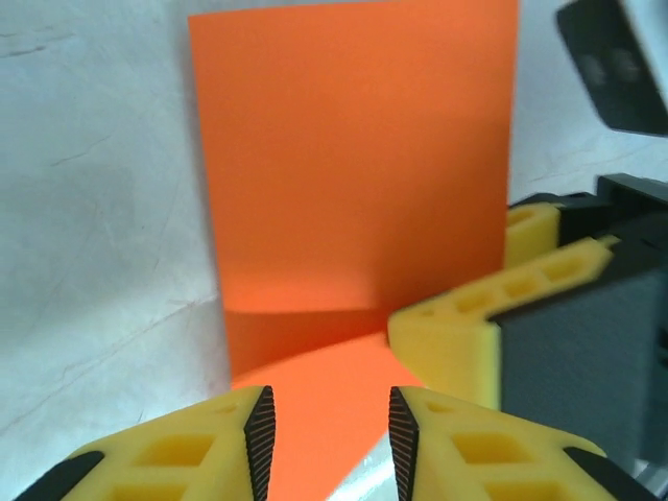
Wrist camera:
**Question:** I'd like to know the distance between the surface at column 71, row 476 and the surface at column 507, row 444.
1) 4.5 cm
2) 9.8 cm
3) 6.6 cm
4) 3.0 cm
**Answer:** 3) 6.6 cm

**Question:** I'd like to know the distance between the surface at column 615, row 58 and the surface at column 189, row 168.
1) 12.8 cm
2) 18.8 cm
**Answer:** 1) 12.8 cm

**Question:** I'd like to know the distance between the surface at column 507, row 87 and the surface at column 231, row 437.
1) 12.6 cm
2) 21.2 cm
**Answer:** 1) 12.6 cm

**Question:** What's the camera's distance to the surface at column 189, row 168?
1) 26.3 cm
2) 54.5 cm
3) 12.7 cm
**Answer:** 3) 12.7 cm

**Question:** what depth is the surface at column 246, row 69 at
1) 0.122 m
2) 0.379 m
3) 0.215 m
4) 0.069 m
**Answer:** 1) 0.122 m

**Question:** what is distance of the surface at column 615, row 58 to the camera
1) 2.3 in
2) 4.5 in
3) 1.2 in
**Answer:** 2) 4.5 in

